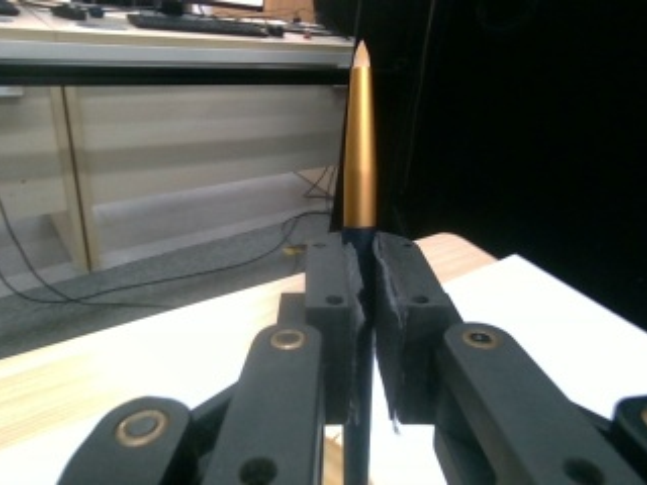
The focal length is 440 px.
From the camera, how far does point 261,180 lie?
1.967m

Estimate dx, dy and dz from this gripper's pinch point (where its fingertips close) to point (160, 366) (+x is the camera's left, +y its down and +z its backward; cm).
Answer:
(14.0, 9.3, -23.9)

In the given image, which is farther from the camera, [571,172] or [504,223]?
[504,223]

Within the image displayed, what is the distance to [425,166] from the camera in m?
1.425

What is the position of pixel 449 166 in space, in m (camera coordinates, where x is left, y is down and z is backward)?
(-0.384, -0.231, -1.338)

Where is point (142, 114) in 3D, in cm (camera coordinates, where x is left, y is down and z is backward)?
(52.9, -37.6, -127.0)

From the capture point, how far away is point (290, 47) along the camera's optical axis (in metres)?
1.415

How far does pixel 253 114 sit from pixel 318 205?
0.673 meters

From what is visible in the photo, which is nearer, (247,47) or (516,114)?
(516,114)

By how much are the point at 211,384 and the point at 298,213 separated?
169.6 cm

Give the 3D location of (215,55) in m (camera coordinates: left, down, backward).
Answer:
(0.279, -0.482, -1.121)

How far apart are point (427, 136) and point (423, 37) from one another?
0.954ft

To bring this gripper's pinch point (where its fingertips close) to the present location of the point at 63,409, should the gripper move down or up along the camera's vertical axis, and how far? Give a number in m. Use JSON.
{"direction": "down", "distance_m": 0.111}

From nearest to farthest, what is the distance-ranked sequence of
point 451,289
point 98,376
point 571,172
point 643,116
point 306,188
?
point 98,376 → point 451,289 → point 643,116 → point 571,172 → point 306,188

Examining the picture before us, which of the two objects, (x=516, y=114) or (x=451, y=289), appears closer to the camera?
(x=451, y=289)

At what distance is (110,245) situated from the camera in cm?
148.6

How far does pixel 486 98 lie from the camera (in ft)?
3.869

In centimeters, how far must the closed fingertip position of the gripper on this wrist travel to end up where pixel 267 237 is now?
170.3

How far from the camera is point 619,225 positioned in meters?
0.931

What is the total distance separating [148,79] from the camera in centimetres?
85.4

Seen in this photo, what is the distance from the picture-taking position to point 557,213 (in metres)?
1.053

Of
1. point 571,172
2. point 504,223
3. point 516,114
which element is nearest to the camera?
point 571,172

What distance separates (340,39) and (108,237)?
1.128m

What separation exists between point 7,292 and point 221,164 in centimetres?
75.8

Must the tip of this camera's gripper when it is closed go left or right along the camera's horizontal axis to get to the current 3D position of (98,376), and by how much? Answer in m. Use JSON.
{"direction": "left", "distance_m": 0.182}

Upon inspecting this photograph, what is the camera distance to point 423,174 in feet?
4.744

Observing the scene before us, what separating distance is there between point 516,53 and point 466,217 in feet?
1.504
